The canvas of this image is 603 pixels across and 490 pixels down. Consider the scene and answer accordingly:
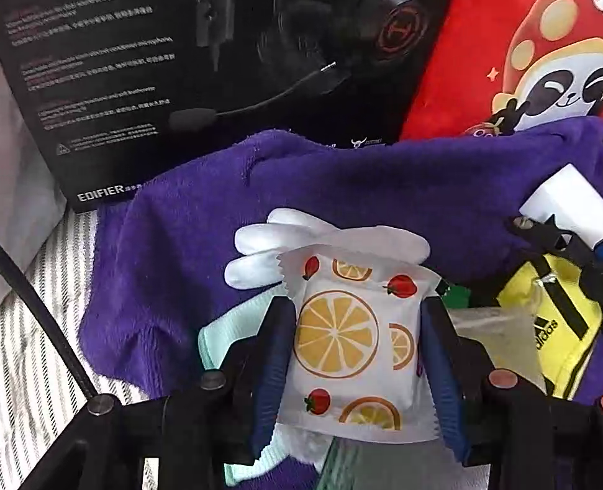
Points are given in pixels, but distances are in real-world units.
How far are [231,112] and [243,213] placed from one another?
0.162ft

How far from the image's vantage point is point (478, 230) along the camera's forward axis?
0.707 feet

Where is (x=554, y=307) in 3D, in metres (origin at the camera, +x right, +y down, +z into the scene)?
(0.134, 0.037, 0.171)

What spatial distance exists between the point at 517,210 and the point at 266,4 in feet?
0.659

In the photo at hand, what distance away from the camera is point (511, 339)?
0.148 m

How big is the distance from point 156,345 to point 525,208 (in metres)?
0.230

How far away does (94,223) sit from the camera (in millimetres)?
204

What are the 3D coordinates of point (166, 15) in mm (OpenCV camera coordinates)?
(-56, -85, 121)

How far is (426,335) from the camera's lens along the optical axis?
10.7cm

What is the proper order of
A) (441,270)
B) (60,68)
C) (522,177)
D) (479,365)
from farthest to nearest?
(522,177)
(441,270)
(60,68)
(479,365)

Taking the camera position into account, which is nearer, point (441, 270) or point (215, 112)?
point (215, 112)

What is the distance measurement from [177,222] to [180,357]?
0.207 ft

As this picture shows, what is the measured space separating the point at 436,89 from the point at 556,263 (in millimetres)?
119

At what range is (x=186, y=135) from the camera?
0.179 metres

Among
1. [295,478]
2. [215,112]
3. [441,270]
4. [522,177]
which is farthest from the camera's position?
[522,177]

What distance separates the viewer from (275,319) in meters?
0.108

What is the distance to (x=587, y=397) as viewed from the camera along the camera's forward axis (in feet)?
0.541

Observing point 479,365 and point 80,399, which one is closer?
point 479,365

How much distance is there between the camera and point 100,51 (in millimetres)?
124

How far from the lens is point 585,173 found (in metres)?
0.228

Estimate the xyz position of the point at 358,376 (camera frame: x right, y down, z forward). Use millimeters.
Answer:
(16, 39, 108)

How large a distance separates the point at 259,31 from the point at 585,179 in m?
0.233
